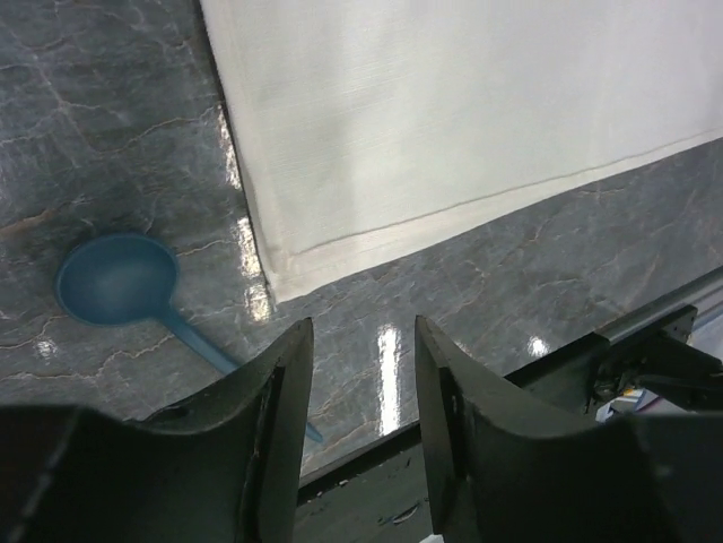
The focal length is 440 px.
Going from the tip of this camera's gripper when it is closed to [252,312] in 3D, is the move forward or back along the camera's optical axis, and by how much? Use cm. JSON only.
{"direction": "forward", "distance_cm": 6.3}

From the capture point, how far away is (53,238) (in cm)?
15.7

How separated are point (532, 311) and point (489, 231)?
0.322ft

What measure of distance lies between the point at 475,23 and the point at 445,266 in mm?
132

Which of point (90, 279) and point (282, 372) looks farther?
point (90, 279)

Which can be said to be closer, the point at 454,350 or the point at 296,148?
the point at 454,350

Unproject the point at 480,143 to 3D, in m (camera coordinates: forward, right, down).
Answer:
(0.250, 0.064, -0.074)

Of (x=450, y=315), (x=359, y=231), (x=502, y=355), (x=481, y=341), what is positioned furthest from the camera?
(x=502, y=355)

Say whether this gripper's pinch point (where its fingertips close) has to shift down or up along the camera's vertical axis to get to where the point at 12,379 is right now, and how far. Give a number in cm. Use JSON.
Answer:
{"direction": "down", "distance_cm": 2.2}

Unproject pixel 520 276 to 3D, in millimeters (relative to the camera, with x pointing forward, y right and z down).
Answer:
(318, 110, 2)

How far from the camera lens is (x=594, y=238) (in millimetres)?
356

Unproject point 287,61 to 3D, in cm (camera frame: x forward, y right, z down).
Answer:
(17.7, -3.2, -8.5)

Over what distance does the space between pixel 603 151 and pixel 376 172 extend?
0.197 meters

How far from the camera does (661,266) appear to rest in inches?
17.52

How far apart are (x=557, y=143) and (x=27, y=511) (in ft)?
1.021

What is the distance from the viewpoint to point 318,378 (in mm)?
249

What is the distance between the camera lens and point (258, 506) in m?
0.077

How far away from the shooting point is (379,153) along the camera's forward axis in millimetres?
216

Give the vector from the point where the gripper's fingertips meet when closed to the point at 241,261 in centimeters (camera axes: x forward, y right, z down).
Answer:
(5.0, -5.5, -2.4)

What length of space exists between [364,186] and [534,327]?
0.211m

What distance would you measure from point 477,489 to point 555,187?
27.6 centimetres

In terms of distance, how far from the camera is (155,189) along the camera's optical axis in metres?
0.169

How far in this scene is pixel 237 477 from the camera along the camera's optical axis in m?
0.065

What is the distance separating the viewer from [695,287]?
517 millimetres

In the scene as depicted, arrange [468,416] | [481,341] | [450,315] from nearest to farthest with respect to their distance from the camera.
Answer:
1. [468,416]
2. [450,315]
3. [481,341]

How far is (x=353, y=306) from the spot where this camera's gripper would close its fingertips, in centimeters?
9.5

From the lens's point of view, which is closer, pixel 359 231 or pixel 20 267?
pixel 20 267
